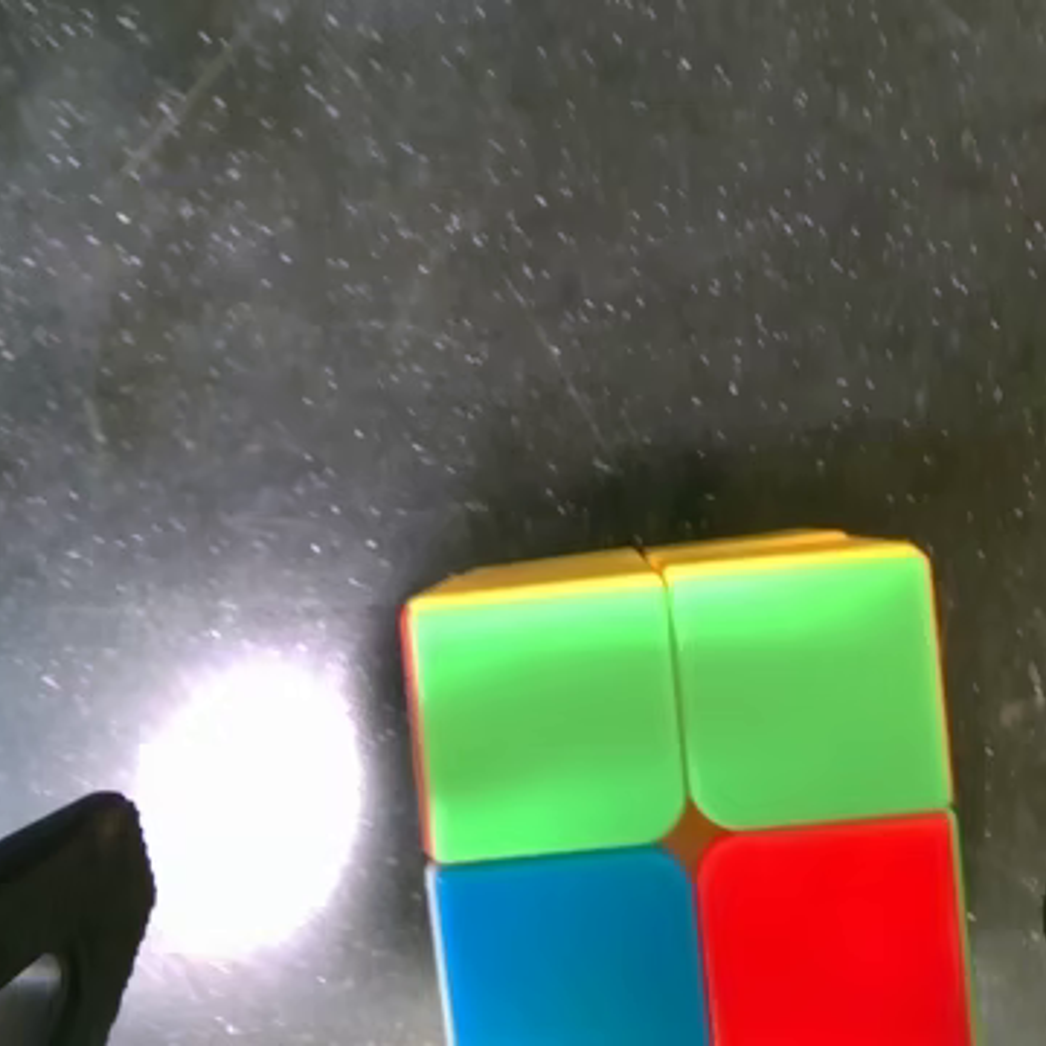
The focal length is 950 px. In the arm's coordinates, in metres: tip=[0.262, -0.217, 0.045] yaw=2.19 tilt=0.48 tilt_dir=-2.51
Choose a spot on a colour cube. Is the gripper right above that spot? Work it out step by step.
Colour cube: pixel (678, 783)
Going straight down, the gripper lands at: (602, 824)
Offset right in the image ≈ 0.007 m
Offset up in the image ≈ 0.008 m
Image right, in the arm's axes = (cos(yaw), sin(yaw)) = (cos(2.19), sin(2.19)) = (-0.580, 0.814)
Image up, in the arm's axes = (-sin(yaw), cos(yaw)) = (-0.814, -0.580)
Move = offset right × image right + offset up × image up = 0.007 × (-0.580, 0.814) + 0.008 × (-0.814, -0.580) = (-0.011, 0.001) m
New position = tip + move = (0.262, -0.217) + (-0.011, 0.001) = (0.251, -0.216) m
Distance to move = √((-0.011)² + 0.001²) = 0.011 m
Lined up (within 0.02 m)? 0.011 < 0.02, so yes
